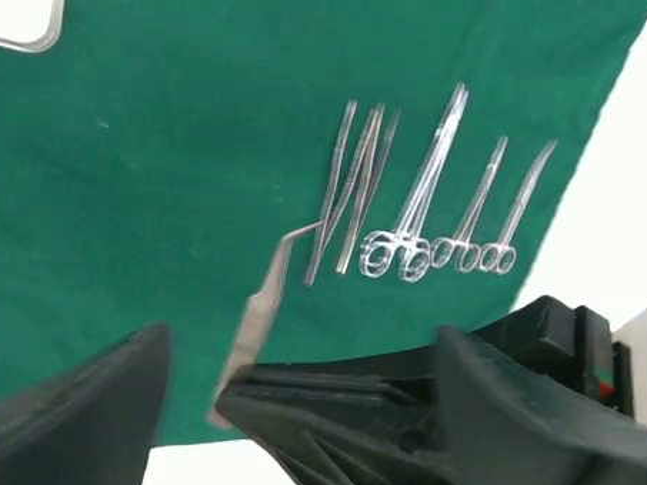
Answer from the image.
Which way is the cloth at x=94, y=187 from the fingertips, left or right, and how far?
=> 12.8 centimeters left.
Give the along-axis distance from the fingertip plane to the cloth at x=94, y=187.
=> Around 15.6 centimeters to go.
